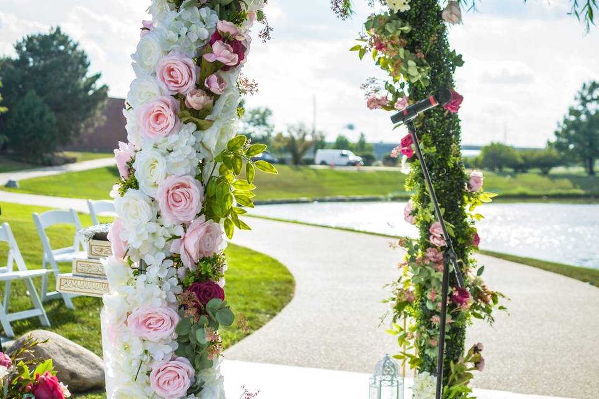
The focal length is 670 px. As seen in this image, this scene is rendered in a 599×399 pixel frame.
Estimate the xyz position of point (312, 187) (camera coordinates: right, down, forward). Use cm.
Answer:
(72, -69, 3806)

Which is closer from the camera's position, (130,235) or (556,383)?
(130,235)

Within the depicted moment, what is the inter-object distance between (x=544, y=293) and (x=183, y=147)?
8.32 metres

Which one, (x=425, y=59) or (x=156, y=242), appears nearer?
(x=156, y=242)

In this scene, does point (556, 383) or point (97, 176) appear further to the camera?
point (97, 176)

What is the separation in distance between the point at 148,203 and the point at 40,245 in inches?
358

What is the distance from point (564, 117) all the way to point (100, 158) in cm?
3805

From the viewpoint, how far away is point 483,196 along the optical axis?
4.18 metres

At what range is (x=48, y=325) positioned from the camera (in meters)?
6.72

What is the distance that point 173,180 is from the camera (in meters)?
2.78

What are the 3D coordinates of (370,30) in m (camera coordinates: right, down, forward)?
(0.44, -1.03, 4.11)

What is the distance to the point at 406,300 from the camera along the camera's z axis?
4332mm

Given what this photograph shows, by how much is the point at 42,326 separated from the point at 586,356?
5.44 m

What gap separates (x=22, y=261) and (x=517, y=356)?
199 inches

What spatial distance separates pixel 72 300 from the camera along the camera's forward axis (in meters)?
7.85

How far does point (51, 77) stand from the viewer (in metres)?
39.2

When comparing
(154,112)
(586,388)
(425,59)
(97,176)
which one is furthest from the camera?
(97,176)

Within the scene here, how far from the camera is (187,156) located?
9.26 ft

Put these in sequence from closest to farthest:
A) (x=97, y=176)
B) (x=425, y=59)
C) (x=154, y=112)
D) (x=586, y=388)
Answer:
(x=154, y=112)
(x=425, y=59)
(x=586, y=388)
(x=97, y=176)

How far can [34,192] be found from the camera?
83.2 ft

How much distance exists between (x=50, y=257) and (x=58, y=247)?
14.2 feet

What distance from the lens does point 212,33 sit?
2883 mm

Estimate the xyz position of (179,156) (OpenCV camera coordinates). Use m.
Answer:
(-0.50, -0.18, 2.79)
